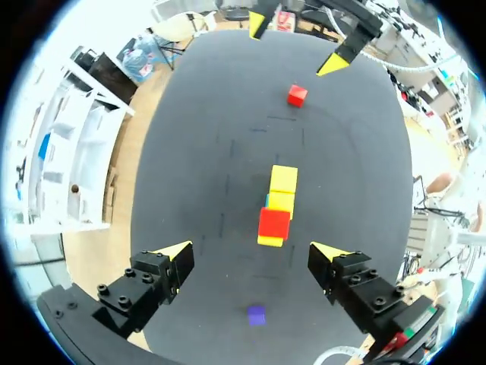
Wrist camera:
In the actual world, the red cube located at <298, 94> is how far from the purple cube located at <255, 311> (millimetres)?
Measured in 3D, the distance from the red cube located at <298, 94> to the purple cube located at <255, 311> is 423 millimetres.

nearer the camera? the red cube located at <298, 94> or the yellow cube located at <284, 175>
Of the red cube located at <298, 94> and the yellow cube located at <284, 175>, nearest the camera position is the yellow cube.

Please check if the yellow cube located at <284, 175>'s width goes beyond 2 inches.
no

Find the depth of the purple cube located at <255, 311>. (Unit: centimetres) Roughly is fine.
The estimated depth of the purple cube located at <255, 311> from the camera is 24 centimetres.

